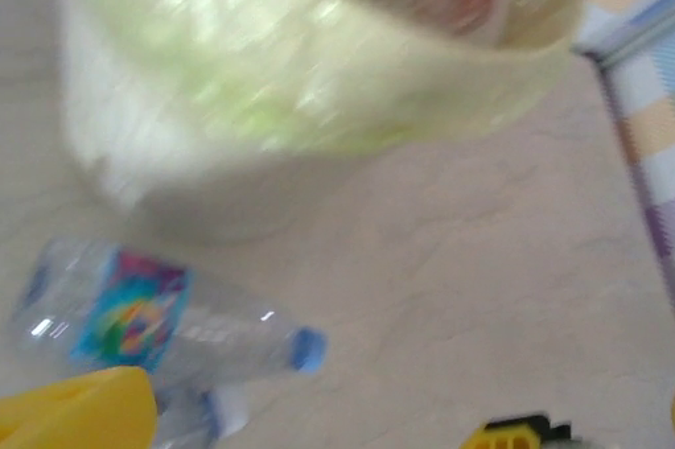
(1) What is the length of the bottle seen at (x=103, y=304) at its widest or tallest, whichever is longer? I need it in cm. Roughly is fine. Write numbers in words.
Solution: Eighteen centimetres.
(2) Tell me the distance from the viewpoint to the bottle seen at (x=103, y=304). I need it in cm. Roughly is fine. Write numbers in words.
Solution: Twenty-nine centimetres.
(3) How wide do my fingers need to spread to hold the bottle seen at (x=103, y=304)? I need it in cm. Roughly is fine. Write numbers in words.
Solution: Seven centimetres.
